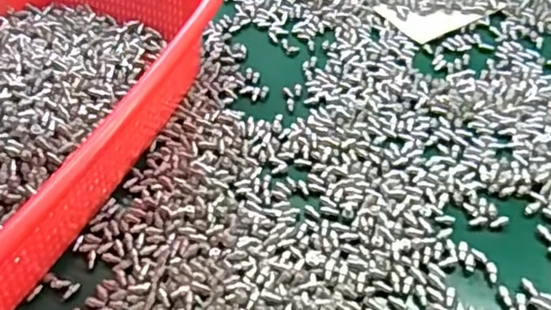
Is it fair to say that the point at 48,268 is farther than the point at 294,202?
No

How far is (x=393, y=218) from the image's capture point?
33.7cm

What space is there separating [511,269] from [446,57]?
0.525 feet

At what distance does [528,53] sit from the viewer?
431mm

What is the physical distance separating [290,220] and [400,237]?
0.057 metres

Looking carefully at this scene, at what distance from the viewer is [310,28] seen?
44.9 centimetres

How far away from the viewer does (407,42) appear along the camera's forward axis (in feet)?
1.435

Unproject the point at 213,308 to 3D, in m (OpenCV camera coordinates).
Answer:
(-0.030, 0.072, 0.294)

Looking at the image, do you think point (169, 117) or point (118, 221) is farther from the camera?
point (169, 117)

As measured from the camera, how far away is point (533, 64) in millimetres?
425

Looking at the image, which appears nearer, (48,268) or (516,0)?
(48,268)

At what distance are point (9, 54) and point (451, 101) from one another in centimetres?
28.9

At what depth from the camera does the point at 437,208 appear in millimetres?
344

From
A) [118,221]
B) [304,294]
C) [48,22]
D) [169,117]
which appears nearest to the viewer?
[304,294]

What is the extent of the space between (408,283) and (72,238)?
17.2cm

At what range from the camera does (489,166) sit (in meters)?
0.365

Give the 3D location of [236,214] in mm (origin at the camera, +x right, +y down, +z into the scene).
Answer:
(-22, 32, 335)

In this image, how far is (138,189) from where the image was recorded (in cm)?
34.9

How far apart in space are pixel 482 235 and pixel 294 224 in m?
0.098

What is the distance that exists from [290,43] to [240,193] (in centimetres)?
14.0

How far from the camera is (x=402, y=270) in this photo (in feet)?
1.048

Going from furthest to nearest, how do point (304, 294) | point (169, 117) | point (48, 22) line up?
point (48, 22)
point (169, 117)
point (304, 294)

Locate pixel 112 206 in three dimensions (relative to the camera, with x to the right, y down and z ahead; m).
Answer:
(-0.093, 0.029, 0.341)
